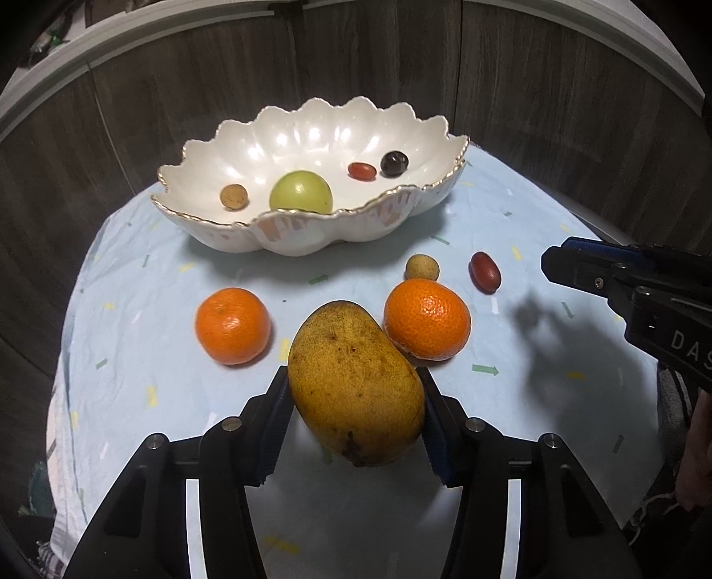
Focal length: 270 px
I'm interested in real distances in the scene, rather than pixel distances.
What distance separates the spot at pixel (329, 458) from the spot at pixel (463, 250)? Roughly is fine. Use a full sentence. The 3D distance between the spot at pixel (329, 458) and the spot at pixel (463, 250) comes to 17 cm.
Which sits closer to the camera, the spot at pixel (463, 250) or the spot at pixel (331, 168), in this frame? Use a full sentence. When the spot at pixel (463, 250) and the spot at pixel (331, 168) are compared by distance to the camera, the closer is the spot at pixel (463, 250).
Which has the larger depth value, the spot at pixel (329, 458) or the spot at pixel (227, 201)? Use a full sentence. Between the spot at pixel (329, 458) and the spot at pixel (227, 201), the one lying at greater depth is the spot at pixel (227, 201).
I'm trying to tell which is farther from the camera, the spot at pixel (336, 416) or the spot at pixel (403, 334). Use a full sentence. Seen from the camera, of the spot at pixel (336, 416) and the spot at pixel (403, 334) the further one is the spot at pixel (403, 334).
